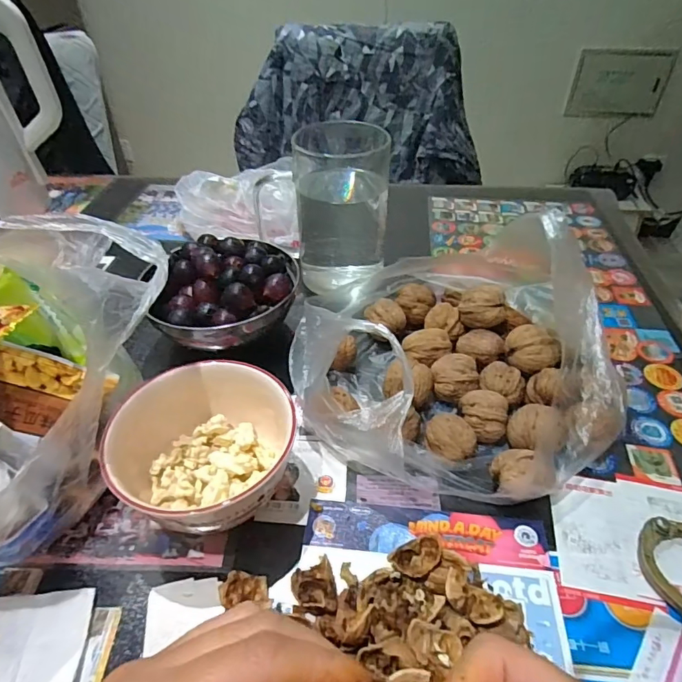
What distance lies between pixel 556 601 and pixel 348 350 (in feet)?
0.725

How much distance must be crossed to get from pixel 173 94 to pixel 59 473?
6.212ft

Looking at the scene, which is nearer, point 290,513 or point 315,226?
point 290,513

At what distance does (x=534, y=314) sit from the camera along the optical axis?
40.3 cm

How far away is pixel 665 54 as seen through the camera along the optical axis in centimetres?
167.5

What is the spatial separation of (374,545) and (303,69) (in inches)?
40.25

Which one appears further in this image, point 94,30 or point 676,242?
point 676,242

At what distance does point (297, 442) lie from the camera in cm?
36.0

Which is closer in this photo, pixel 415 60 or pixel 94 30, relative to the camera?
pixel 415 60

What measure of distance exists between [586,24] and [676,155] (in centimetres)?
65.6

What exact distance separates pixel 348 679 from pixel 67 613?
215mm

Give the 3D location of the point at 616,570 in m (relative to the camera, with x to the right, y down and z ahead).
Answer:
(0.169, 0.141, 0.290)

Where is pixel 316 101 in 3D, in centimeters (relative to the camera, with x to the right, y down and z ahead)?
(-5.5, -53.4, 105.6)

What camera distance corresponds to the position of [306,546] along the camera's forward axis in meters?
0.301

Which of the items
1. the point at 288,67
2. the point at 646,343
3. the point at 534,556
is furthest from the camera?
the point at 288,67

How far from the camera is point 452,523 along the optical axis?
31.1 cm

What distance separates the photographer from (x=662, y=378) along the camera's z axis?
1.340 ft

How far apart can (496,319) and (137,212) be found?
0.486 m

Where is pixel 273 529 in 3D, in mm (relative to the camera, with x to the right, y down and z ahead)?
(-44, 124, 310)

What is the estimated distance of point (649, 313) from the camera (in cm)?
47.5

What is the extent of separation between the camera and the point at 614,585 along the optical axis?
284mm

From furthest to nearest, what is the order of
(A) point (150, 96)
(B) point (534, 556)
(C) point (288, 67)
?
1. (A) point (150, 96)
2. (C) point (288, 67)
3. (B) point (534, 556)

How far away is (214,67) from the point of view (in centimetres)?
178.4
